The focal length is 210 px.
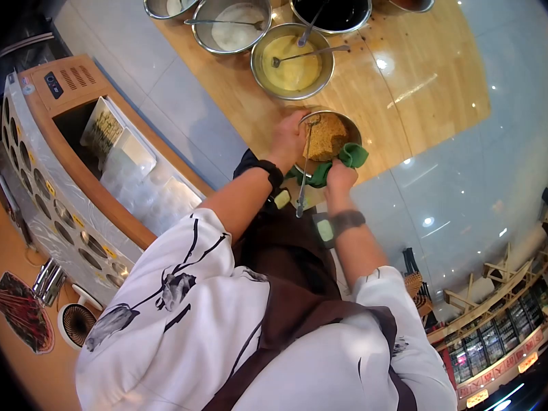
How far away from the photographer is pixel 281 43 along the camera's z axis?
36.0cm

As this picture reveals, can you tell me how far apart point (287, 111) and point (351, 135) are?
0.166m

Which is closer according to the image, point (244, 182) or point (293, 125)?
point (244, 182)

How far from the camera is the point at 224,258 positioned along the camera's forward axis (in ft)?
0.825

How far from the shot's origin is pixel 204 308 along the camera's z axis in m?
0.154

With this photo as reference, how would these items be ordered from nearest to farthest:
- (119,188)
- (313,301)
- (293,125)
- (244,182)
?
1. (313,301)
2. (244,182)
3. (293,125)
4. (119,188)

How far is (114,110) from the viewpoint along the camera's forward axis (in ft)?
2.526

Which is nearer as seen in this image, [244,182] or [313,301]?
[313,301]

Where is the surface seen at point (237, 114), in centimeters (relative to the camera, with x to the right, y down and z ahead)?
(-9.1, -22.4, 48.0)

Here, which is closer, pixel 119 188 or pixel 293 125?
pixel 293 125

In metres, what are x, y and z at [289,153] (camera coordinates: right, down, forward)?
(0.028, -0.097, 0.388)

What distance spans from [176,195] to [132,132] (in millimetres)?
413

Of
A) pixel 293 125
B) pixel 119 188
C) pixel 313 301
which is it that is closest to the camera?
pixel 313 301

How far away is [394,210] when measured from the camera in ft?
4.376

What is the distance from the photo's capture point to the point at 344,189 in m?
0.406

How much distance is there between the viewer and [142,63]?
82.8 cm

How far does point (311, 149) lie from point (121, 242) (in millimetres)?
666

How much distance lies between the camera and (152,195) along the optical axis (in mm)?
936

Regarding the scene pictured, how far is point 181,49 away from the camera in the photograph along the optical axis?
380 millimetres

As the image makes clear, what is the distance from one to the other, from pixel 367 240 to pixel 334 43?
0.436 meters

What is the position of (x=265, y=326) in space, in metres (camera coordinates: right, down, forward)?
(-0.009, 0.109, 0.167)

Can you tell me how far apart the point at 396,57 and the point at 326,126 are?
0.268 m

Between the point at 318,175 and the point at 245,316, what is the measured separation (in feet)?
1.146
